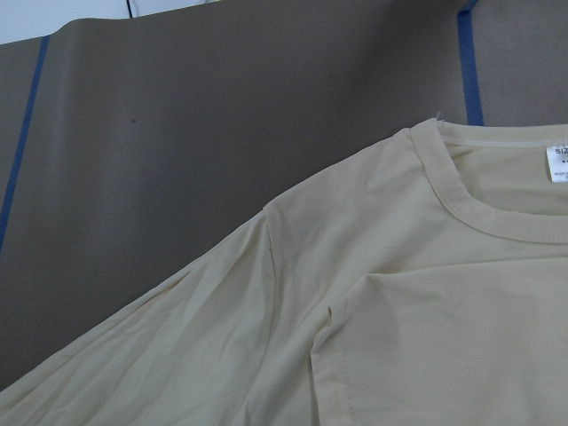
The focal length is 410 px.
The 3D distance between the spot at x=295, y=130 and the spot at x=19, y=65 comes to 314 mm.
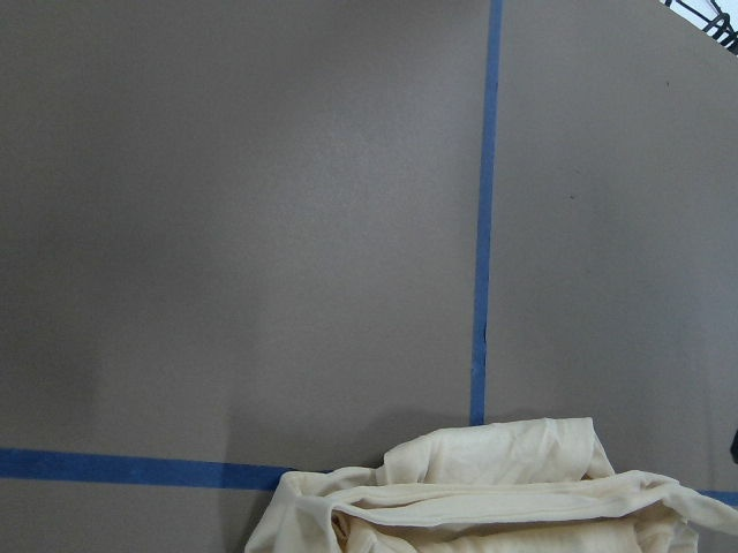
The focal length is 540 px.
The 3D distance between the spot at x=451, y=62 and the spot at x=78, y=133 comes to 209 mm.
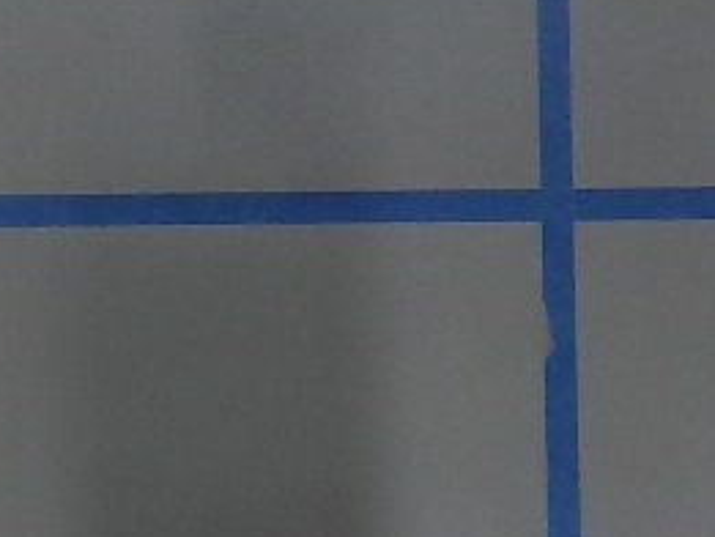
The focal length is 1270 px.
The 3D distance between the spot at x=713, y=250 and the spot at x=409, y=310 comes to 93 mm.
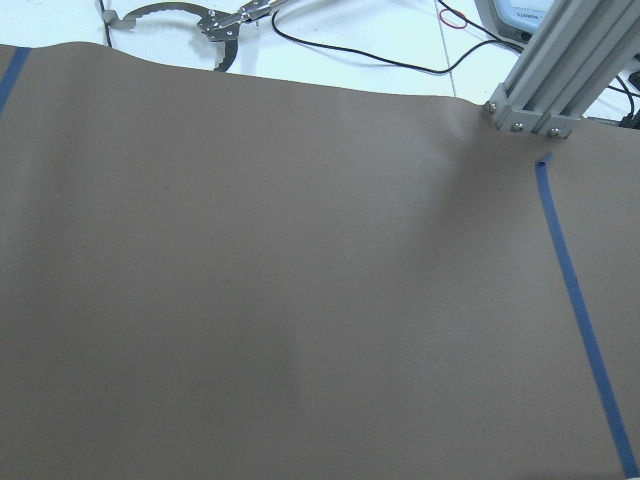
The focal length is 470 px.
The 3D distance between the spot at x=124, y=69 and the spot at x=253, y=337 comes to 229 mm.
